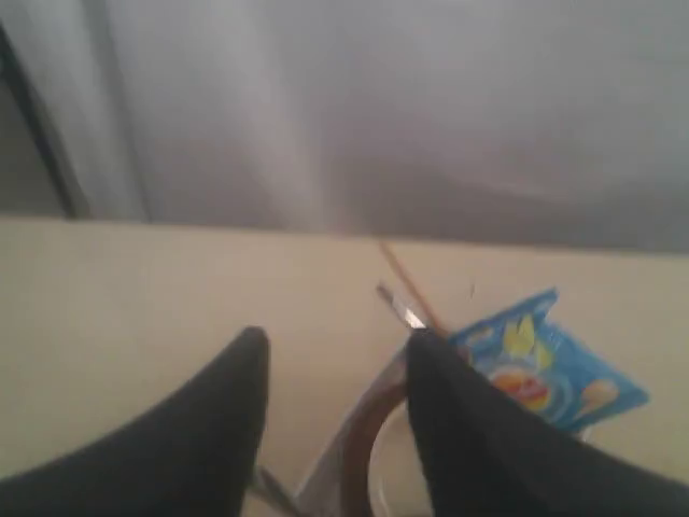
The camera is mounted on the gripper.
> Is the table seen at (130, 290) less than 100 centimetres from the camera?
1) No 2) Yes
2
> Is pixel (566, 344) less than 20 centimetres from the camera?
1) No 2) Yes
1
> Is pixel (507, 73) less than 200 centimetres from the camera?
1) Yes 2) No
1
> Is pixel (277, 198) less than 200 centimetres from the camera?
1) Yes 2) No
1
> Is pixel (181, 17) less than 100 centimetres from the camera?
1) No 2) Yes
2
> Is pixel (512, 424) less than 3 centimetres from the camera?
1) No 2) Yes
1
> Would you say pixel (166, 358) sits under 100 centimetres away from the camera?
1) No 2) Yes
2
